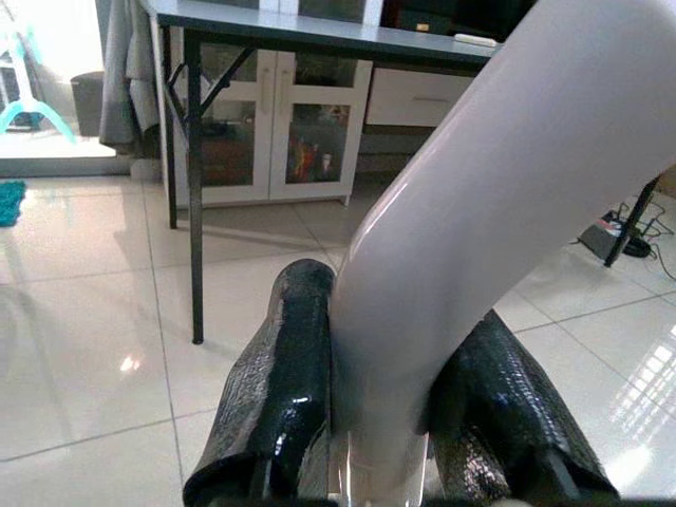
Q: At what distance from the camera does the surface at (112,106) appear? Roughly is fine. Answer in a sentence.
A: I'd estimate 136 centimeters.
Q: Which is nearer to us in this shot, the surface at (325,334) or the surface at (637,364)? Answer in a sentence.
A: The surface at (325,334) is nearer.
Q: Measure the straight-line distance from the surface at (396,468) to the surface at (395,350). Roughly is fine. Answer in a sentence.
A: I get 3 centimeters.
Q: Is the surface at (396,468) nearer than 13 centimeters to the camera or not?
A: yes
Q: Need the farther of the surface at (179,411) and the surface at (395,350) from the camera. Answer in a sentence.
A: The surface at (179,411) is further away.
